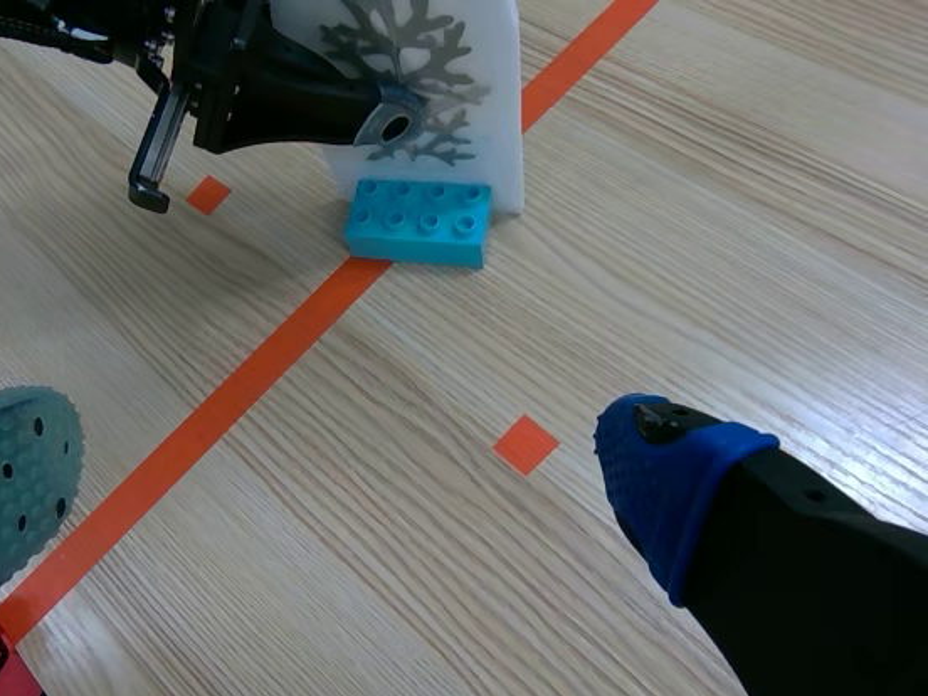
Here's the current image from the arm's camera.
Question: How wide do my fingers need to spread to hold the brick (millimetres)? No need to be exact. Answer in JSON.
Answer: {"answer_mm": 38}

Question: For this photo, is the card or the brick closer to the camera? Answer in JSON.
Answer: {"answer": "card"}

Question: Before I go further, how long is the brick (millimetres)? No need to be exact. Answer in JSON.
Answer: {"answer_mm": 66}

